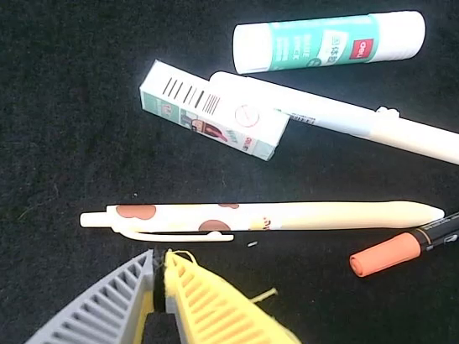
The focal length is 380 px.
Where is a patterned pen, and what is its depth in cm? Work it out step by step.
Position in the image: (275, 216)
Edge pixels: (80, 224), (441, 218)
Size in the image = sqrt((441 - 80)**2 + (224 - 218)**2) = 361 px
True size ~ 15.1 cm
Distance from the camera = focal length * true size / size in the image = 380 * 15.1 / 361 = 15.9 cm
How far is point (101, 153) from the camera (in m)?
0.169
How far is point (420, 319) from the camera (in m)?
0.153
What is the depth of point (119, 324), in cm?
9.5
